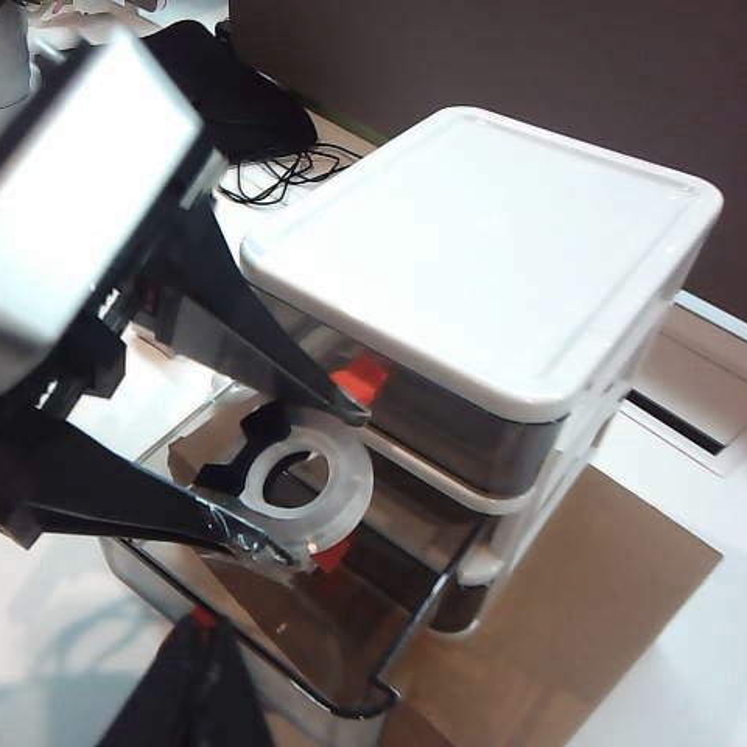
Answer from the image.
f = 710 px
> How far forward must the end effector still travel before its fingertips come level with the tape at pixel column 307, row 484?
11.2 cm
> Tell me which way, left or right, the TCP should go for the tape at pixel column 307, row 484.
right
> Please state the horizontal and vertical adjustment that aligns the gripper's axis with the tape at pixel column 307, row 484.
right: 1.7 cm, down: 6.8 cm
